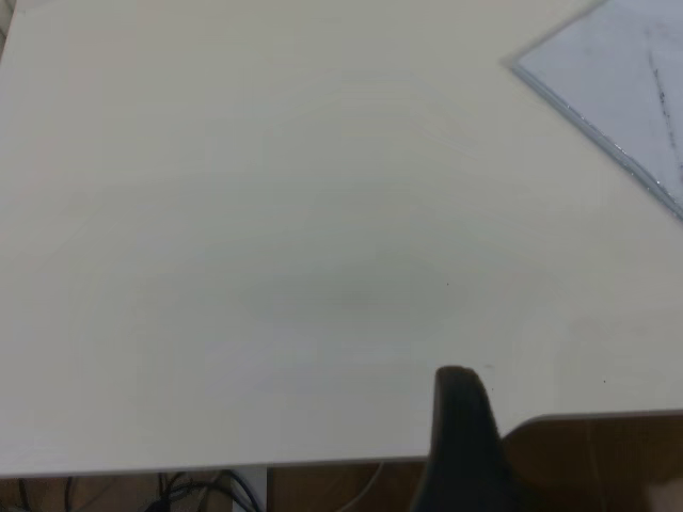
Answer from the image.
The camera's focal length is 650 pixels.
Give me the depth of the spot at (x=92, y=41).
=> about 61.1 cm
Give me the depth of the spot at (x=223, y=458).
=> about 45.3 cm
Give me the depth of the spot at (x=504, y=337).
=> about 48.5 cm
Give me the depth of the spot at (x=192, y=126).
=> about 56.9 cm
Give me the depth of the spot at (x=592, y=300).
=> about 49.6 cm
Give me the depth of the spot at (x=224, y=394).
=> about 47.2 cm
